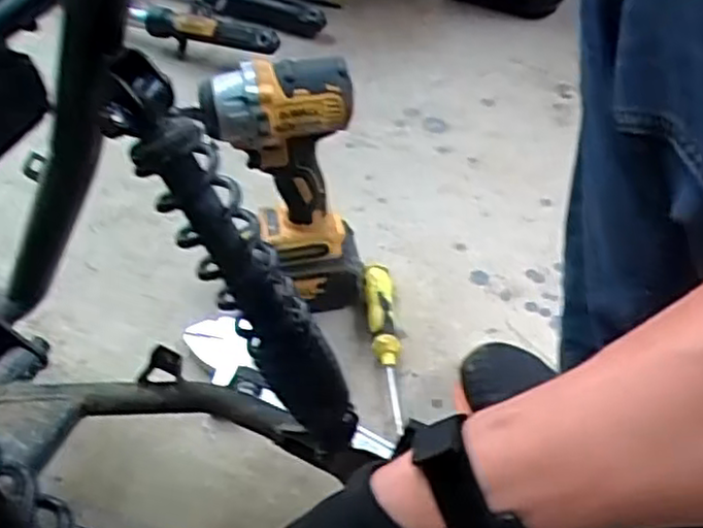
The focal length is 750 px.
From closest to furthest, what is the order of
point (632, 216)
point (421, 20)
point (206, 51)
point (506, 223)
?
point (632, 216) < point (506, 223) < point (206, 51) < point (421, 20)

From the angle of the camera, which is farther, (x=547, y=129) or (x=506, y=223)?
(x=547, y=129)

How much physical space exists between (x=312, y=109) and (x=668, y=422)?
15.94 inches

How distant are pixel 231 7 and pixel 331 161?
39.9cm

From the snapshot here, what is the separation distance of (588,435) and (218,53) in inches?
36.84

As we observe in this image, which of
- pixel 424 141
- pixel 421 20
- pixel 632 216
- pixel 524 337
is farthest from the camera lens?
pixel 421 20

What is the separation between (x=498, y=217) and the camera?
87.2cm

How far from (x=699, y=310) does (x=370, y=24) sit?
104.6cm

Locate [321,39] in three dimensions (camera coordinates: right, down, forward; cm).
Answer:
(-4.8, -35.1, 117.5)

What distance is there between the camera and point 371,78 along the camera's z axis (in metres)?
1.075

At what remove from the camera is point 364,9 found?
4.236ft

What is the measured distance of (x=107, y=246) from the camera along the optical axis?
84.0 centimetres

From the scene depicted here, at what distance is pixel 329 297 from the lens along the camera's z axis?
75.0cm

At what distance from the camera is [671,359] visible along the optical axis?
27.6cm

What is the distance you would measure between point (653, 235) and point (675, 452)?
147 millimetres

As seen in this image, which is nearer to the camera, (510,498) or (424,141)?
(510,498)

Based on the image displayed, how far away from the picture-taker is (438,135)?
3.247 ft

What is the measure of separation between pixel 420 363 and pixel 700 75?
455 millimetres

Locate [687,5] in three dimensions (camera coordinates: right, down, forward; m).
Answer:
(0.140, -0.108, 0.313)

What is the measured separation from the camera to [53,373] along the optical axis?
71.5 centimetres

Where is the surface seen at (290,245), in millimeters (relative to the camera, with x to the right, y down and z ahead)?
(-58, -17, 711)

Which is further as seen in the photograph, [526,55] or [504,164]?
[526,55]

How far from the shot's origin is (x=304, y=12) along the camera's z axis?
1153 millimetres
